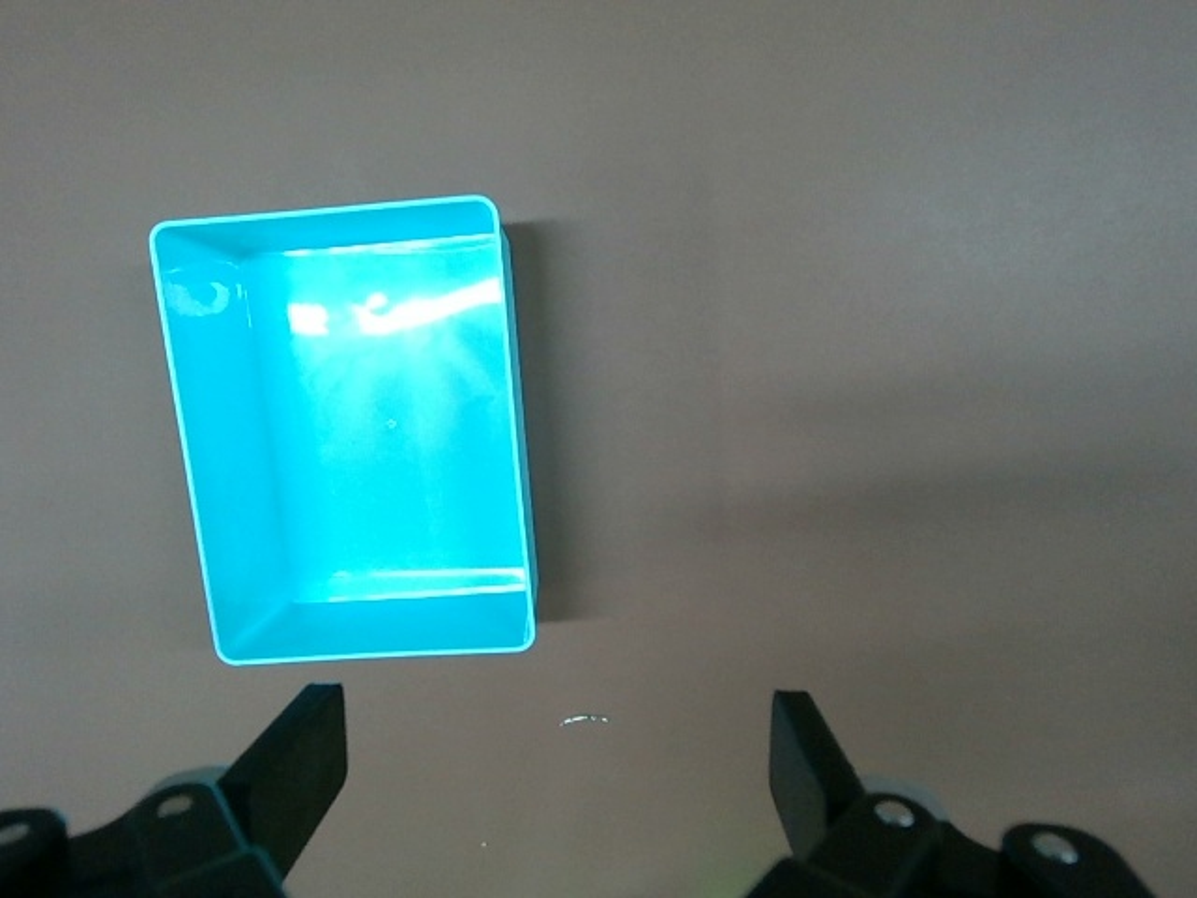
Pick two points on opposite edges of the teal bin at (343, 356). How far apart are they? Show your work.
Actual size ≈ 32.6 cm
Edge pixels: (326, 210), (364, 657)
Size in the image = √((364 − 326)² + (657 − 210)²) = 449 px
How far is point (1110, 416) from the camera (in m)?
0.589
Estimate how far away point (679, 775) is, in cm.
66.1
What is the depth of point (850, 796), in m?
0.114
